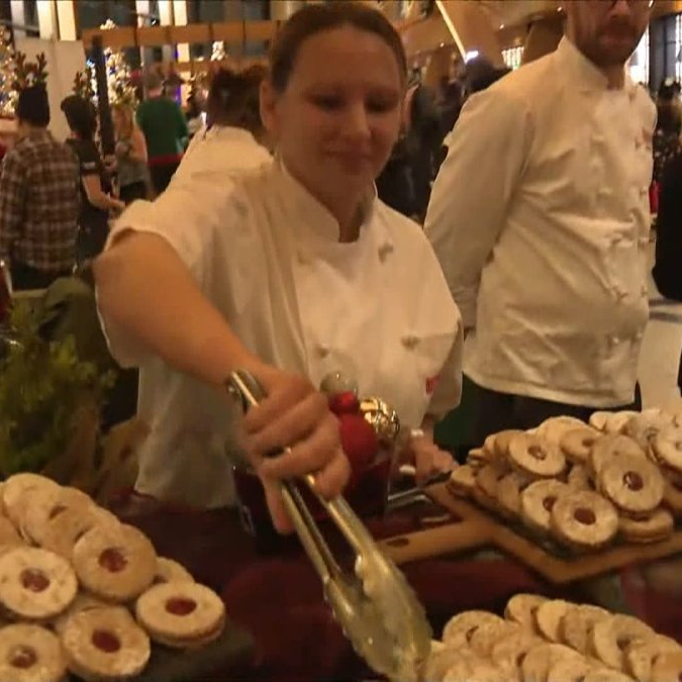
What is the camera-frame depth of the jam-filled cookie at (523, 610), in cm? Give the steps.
Edge pixels: (504, 611), (537, 622)
Real span parallel to the image plane ≈ 3.3 cm
Span in the image = sqrt((537 - 504)^2 + (622 - 611)^2) = 35 px
Focal length ≈ 1090 px
Distance = focal length * real span / span in the image = 1090 * 3.3 / 35 = 102.8 cm
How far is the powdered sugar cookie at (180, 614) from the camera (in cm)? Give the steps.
Edge pixels: (134, 614), (226, 614)
Real span parallel to the image plane ≈ 8.1 cm
Span in the image = 226 - 134 = 92 px
Distance = focal length * real span / span in the image = 1090 * 8.1 / 92 = 96.0 cm
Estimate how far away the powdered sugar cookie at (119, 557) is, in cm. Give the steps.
Edge pixels: (70, 560), (157, 560)
Real span parallel to the image plane ≈ 8.0 cm
Span in the image = 157 - 70 = 87 px
Distance = focal length * real span / span in the image = 1090 * 8.0 / 87 = 100.2 cm
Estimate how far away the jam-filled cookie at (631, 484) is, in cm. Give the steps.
Edge pixels: (597, 480), (664, 480)
Real span parallel to the image plane ≈ 7.9 cm
Span in the image = 664 - 597 = 67 px
Distance = focal length * real span / span in the image = 1090 * 7.9 / 67 = 128.5 cm
